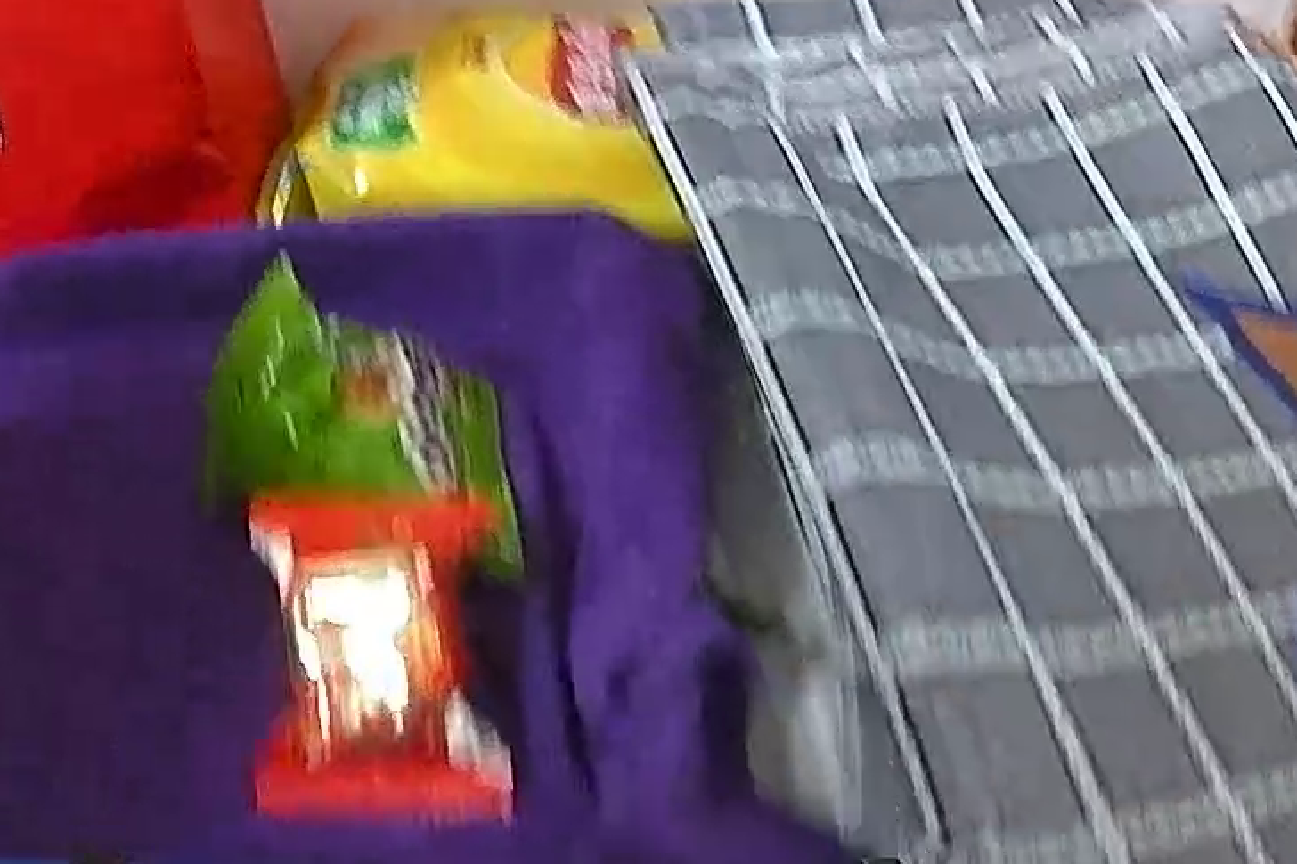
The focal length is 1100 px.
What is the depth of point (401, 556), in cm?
22.9
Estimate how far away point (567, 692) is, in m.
0.231
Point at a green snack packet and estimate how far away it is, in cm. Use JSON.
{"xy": [314, 405], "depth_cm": 24.6}
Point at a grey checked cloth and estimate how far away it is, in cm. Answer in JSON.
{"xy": [959, 211], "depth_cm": 29.6}
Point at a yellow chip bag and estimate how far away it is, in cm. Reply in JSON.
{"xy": [483, 107], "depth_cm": 32.9}
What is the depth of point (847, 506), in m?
0.209
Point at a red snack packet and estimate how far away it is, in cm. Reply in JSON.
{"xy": [383, 734], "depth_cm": 22.2}
